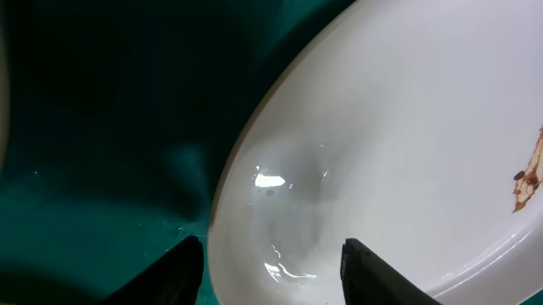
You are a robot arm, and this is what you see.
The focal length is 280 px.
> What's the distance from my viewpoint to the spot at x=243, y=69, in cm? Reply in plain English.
Maybe 8.2 cm.
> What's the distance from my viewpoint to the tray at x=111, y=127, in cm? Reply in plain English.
Maybe 8.2 cm.
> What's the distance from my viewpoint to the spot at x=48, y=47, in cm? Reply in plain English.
Maybe 7.0 cm.
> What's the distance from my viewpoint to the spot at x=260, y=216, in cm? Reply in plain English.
Maybe 10.7 cm.
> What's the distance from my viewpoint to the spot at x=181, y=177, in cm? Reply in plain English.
Maybe 9.5 cm.
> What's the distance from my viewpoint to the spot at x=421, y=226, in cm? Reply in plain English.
Maybe 13.1 cm.
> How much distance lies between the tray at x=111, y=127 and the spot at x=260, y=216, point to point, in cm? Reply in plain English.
It's about 6.0 cm.
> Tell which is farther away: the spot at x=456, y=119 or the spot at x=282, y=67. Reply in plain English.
the spot at x=456, y=119
